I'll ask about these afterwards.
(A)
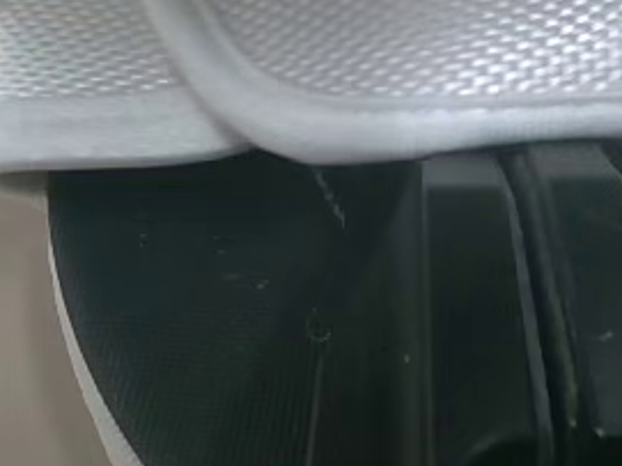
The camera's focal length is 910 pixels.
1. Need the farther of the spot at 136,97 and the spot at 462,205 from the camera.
the spot at 136,97
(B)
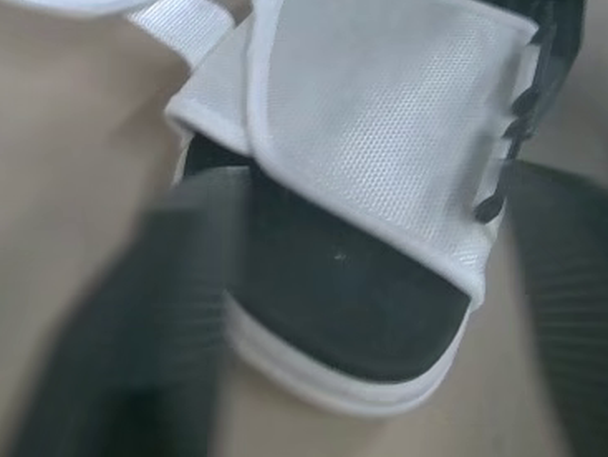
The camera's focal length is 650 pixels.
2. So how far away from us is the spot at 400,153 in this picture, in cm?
18.8 cm
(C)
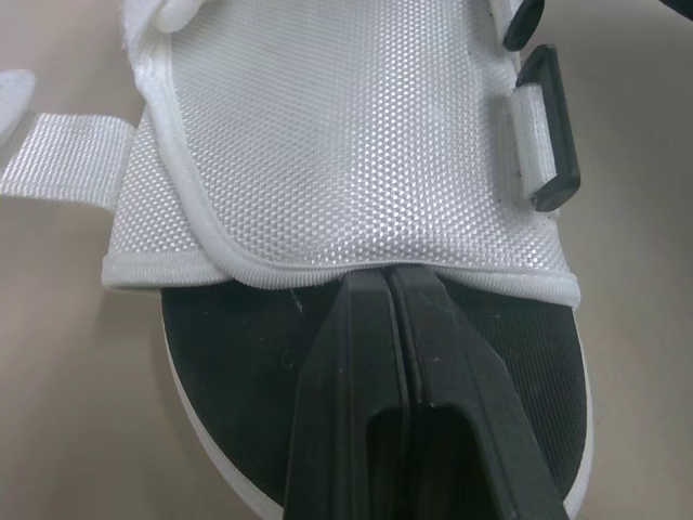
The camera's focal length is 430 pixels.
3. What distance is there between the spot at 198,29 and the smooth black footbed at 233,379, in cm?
10.1 cm
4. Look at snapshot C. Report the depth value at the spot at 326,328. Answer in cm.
7.6 cm
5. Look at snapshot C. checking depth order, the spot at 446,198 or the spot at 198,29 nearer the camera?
the spot at 446,198
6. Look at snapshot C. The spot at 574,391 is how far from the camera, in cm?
9.1 cm
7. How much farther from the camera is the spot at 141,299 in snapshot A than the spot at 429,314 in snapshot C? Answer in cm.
2.3 cm
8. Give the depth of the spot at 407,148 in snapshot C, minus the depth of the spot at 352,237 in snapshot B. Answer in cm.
-7.8 cm
